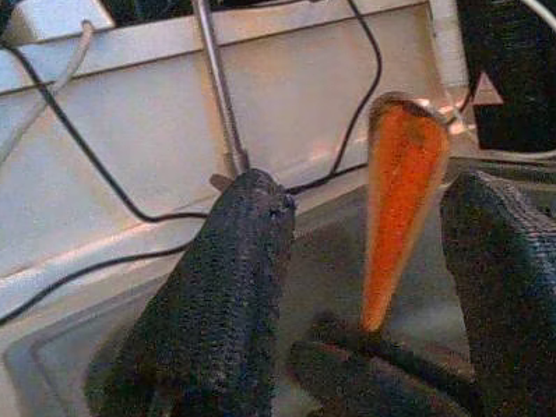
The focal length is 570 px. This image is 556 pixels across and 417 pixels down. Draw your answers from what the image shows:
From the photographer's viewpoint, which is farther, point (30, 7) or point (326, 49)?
point (326, 49)

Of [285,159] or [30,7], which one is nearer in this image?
[30,7]

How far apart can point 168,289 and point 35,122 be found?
0.51 meters

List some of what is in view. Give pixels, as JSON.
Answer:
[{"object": "slim orange-brown utensil handle", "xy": [404, 190]}]

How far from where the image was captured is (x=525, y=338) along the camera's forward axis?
2.72 inches

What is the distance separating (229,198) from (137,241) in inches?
20.61

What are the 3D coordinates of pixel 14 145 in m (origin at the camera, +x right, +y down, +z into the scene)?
(-0.236, -0.057, 0.521)

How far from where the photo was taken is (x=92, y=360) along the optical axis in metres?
0.45

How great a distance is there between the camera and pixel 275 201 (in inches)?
3.72

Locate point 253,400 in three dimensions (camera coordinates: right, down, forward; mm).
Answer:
(-3, 22, 66)

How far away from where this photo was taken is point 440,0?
2.226 ft

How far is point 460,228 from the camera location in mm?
97

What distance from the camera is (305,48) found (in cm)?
69.2

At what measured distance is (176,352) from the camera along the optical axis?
65mm

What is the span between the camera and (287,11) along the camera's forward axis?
641mm

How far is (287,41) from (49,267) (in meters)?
0.36

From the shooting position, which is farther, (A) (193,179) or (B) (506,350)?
(A) (193,179)

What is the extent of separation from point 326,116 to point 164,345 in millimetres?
681
